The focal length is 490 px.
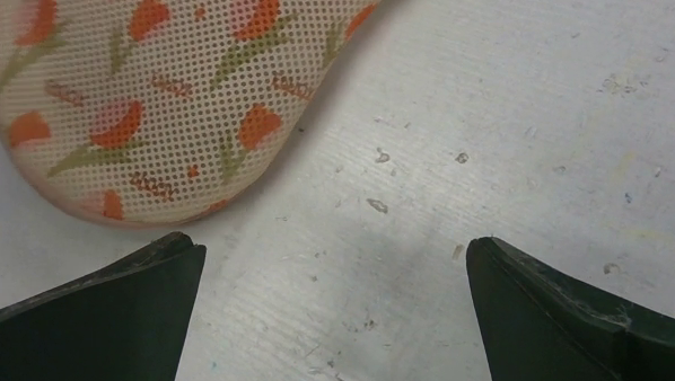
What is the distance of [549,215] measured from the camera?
0.697 feet

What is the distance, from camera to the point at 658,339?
69mm

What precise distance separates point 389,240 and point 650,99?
0.130 metres

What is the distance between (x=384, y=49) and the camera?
0.247 m

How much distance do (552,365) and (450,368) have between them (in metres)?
0.125

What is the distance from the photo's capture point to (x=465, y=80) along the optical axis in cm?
23.3

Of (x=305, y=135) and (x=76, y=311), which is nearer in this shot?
(x=76, y=311)

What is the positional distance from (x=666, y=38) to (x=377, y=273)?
6.57 inches

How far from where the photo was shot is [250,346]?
0.770 feet

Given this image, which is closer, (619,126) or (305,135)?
(619,126)

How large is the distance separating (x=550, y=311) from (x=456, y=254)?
0.416 ft

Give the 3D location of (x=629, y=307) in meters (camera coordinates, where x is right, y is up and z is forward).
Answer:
(0.054, -0.022, 0.089)

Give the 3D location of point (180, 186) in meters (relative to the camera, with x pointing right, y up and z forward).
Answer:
(-0.071, 0.002, 0.221)

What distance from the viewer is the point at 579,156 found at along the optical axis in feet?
0.702

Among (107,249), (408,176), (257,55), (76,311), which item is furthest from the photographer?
(107,249)

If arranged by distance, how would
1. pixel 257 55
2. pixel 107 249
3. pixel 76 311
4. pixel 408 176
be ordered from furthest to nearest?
pixel 107 249 > pixel 408 176 > pixel 257 55 > pixel 76 311

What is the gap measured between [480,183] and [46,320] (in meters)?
0.183

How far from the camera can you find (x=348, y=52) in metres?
0.252

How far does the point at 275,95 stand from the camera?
0.215 metres

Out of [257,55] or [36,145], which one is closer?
[257,55]

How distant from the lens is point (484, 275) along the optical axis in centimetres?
13.5

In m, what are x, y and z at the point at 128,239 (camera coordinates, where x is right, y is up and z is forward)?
(-0.112, -0.026, 0.263)

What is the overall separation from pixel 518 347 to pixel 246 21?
0.555 ft
